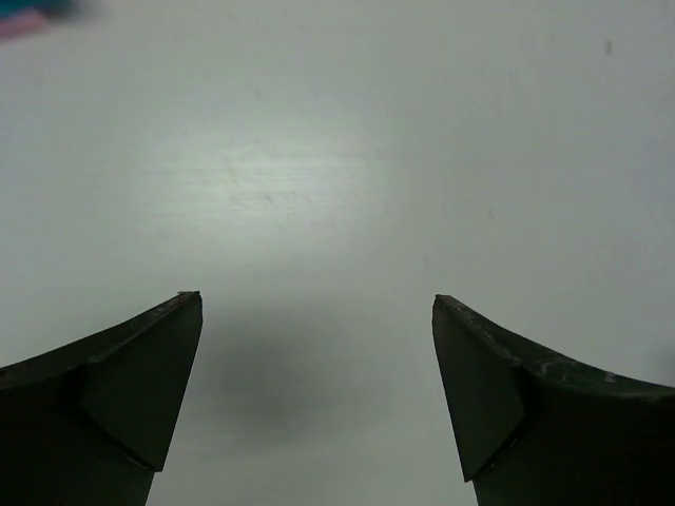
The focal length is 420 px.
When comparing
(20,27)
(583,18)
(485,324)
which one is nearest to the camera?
(485,324)

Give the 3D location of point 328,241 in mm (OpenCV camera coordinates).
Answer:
(-1, -11, 311)

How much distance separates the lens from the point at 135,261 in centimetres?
28.3

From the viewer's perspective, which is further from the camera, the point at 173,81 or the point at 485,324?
the point at 173,81

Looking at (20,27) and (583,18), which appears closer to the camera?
(20,27)

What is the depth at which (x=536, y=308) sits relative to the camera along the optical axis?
35.0cm

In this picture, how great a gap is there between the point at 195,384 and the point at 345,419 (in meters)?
0.115

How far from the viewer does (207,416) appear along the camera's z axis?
0.297 metres

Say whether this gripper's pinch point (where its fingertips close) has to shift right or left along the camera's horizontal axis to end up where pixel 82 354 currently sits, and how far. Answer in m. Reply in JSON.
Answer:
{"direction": "left", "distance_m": 0.048}

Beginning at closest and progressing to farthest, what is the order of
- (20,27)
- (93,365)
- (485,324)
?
(93,365) → (485,324) → (20,27)

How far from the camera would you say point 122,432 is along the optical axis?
0.096 m

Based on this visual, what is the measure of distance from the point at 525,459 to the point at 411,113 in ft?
0.943

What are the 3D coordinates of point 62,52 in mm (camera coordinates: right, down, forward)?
(-176, -135, 269)

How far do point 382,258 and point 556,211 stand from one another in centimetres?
16.1

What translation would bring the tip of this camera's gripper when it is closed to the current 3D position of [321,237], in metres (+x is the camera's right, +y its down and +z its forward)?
(-0.001, -0.031, 0.160)

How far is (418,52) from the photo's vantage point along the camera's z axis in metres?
0.320

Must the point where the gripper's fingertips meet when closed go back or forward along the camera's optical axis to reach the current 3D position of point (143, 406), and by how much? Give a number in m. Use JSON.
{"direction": "back", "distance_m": 0.043}

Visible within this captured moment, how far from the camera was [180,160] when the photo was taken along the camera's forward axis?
287 mm

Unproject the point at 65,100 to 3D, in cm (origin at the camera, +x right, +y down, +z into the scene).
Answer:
(-17.4, -10.3, 27.1)

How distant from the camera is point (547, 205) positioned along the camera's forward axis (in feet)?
1.144

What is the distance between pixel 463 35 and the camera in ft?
1.075

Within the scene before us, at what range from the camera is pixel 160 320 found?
0.384 feet

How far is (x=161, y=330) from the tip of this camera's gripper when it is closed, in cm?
5.3

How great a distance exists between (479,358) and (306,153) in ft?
0.767

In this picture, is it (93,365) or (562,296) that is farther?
(562,296)

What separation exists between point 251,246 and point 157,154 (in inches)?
3.53

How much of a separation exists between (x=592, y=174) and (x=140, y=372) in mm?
388
